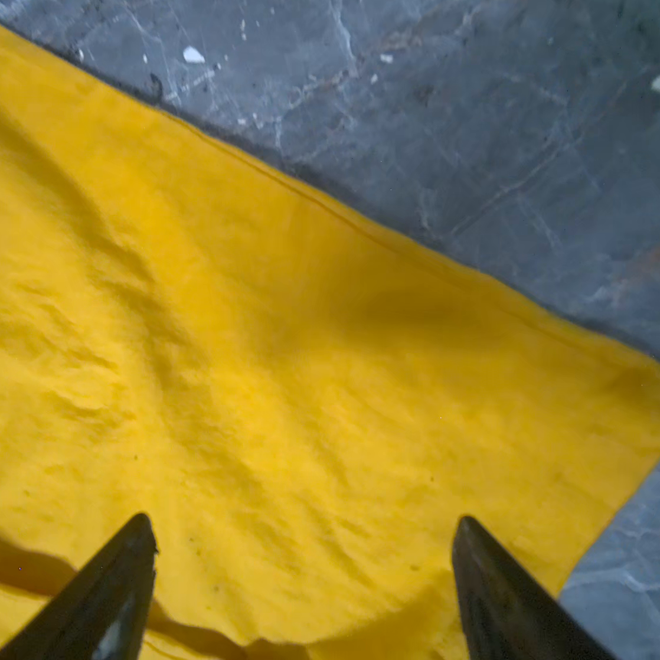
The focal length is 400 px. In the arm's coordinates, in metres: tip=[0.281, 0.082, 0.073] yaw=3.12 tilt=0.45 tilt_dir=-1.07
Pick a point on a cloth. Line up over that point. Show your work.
Cloth: at (83, 326)
Going straight down, the gripper lands at: (352, 434)
Error right in the picture ≈ -0.118 m
Error up in the picture ≈ 0.035 m
Picture right, in the arm's axes = (cos(yaw), sin(yaw)) = (cos(3.12), sin(3.12)) = (-1.000, 0.022)
Picture up, in the arm's axes = (-sin(yaw), cos(yaw)) = (-0.022, -1.000)
Move = error right × picture right + error up × picture up = -0.118 × (-1.000, 0.022) + 0.035 × (-0.022, -1.000) = (0.117, -0.038) m
Goal = tip + move = (0.281, 0.082) + (0.117, -0.038) = (0.398, 0.044) m
Distance to move = √(0.117² + (-0.038)²) = 0.123 m
Lined up before moving (within 0.02 m)? 0.123 ≥ 0.02, so no
